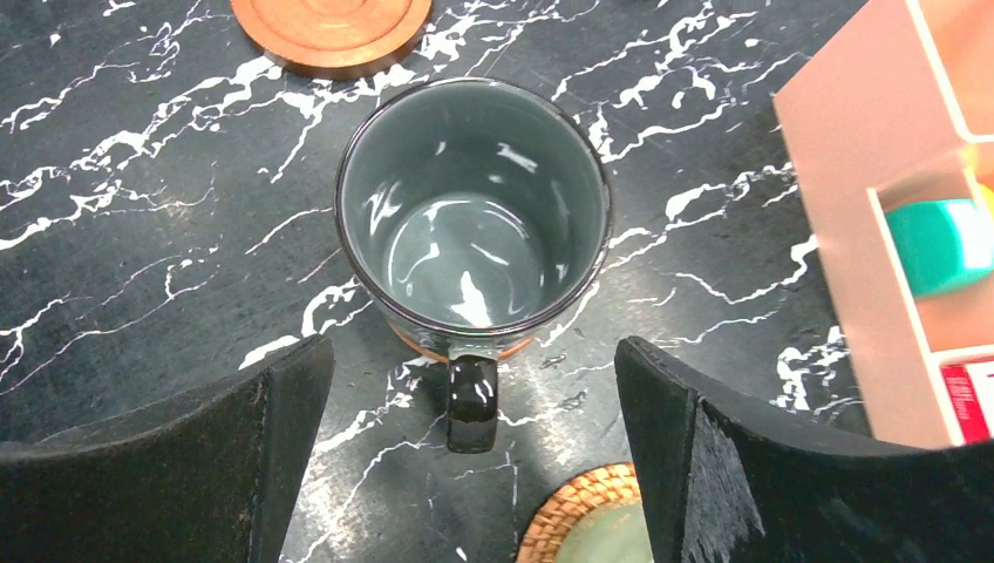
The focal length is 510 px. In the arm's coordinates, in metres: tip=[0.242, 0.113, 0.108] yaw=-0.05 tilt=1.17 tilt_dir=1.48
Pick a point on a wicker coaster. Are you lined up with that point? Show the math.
Wicker coaster: pixel (605, 486)
Going straight down, the gripper lands at: (470, 350)
Gap right in the image ≈ 0.065 m
Gap up in the image ≈ -0.047 m
Image right, in the arm's axes = (cos(yaw), sin(yaw)) = (cos(-0.05), sin(-0.05)) = (0.999, -0.050)
Image up, in the arm's axes = (-sin(yaw), cos(yaw)) = (0.050, 0.999)
Move = gap right · image right + gap up · image up = 0.065 · (0.999, -0.050) + (-0.047) · (0.050, 0.999) = (0.063, -0.050) m
New position = tip + move = (0.242, 0.113) + (0.063, -0.050) = (0.305, 0.063) m
Distance to move = √(0.063² + (-0.050)²) = 0.080 m
Lined up (within 0.02 m)? 0.080 ≥ 0.02, so no
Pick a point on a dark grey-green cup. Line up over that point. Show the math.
Dark grey-green cup: pixel (474, 192)
Going straight down, the gripper lands at: (470, 350)
Gap right in the image ≈ 0.005 m
Gap up in the image ≈ 0.085 m
Image right, in the arm's axes = (cos(yaw), sin(yaw)) = (cos(-0.05), sin(-0.05)) = (0.999, -0.050)
Image up, in the arm's axes = (-sin(yaw), cos(yaw)) = (0.050, 0.999)
Move = gap right · image right + gap up · image up = 0.005 · (0.999, -0.050) + 0.085 · (0.050, 0.999) = (0.009, 0.085) m
New position = tip + move = (0.242, 0.113) + (0.009, 0.085) = (0.251, 0.198) m
Distance to move = √(0.009² + 0.085²) = 0.085 m
Lined up before moving (within 0.02 m)? 0.085 ≥ 0.02, so no
